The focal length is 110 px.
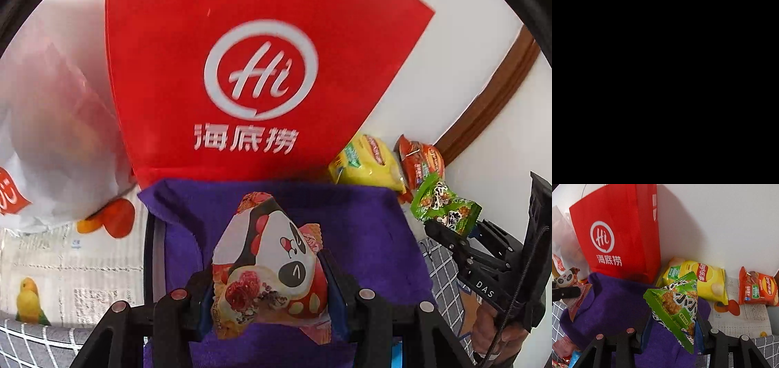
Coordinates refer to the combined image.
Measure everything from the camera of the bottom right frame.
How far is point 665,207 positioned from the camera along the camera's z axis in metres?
0.229

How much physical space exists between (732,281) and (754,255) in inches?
4.79

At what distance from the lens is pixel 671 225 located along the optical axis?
0.263 metres

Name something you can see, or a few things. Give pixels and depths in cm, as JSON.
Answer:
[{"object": "yellow chip bag", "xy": [705, 280], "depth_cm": 25.2}, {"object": "purple cloth", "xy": [615, 304], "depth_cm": 24.5}, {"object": "green snack pkt", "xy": [677, 308], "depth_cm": 9.0}]

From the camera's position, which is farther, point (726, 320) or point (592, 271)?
point (592, 271)

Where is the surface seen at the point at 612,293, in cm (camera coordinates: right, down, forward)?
(-15.1, 4.7, 27.0)

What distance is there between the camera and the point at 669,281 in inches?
9.99

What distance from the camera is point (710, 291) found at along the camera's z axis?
24.0 centimetres

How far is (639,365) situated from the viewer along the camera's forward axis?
0.141 m

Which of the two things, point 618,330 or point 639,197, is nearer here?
point 639,197

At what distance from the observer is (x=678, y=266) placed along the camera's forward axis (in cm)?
27.6

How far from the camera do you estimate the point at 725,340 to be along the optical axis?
58mm

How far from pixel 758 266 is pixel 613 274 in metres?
0.465

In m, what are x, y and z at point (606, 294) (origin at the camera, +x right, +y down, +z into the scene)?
(-0.172, 0.051, 0.269)

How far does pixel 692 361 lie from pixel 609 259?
0.286 metres

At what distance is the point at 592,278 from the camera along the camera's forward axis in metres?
0.275

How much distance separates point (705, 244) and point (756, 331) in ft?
0.934

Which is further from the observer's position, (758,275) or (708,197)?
(758,275)
